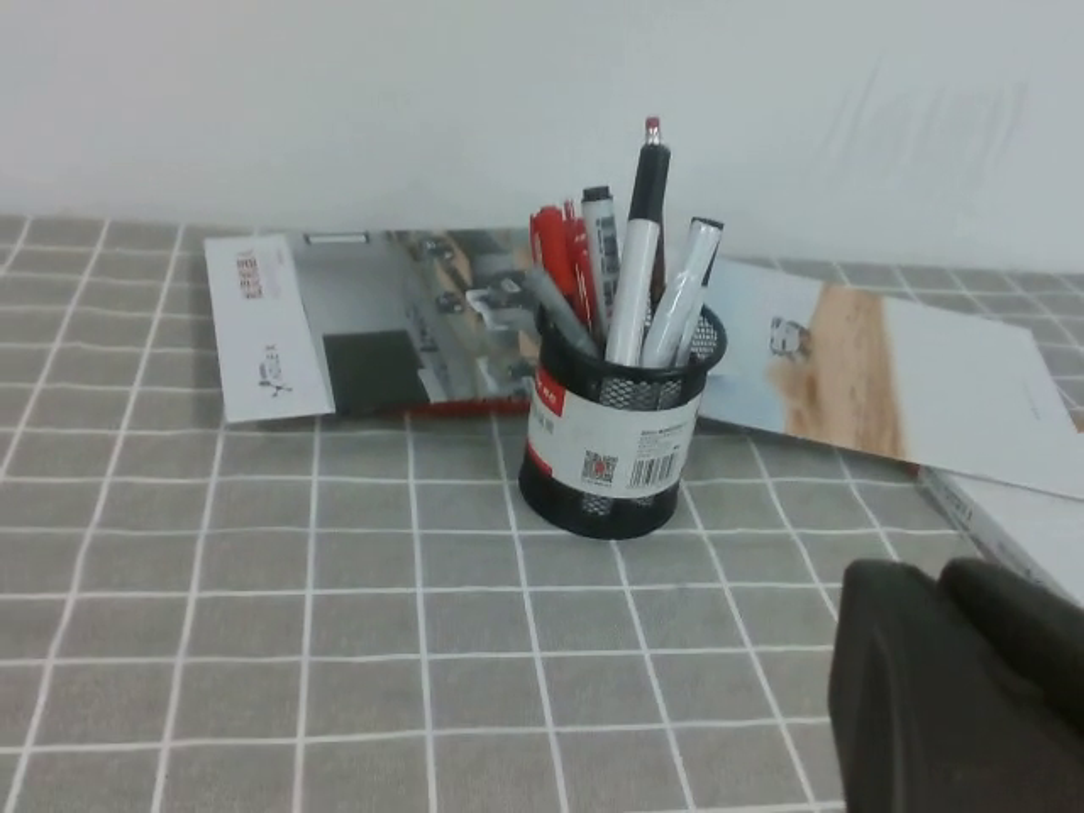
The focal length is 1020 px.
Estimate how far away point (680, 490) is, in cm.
54.9
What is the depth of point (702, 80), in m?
0.72
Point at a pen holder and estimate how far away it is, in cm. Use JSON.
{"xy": [612, 427], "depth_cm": 47.1}
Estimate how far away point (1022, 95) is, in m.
0.75
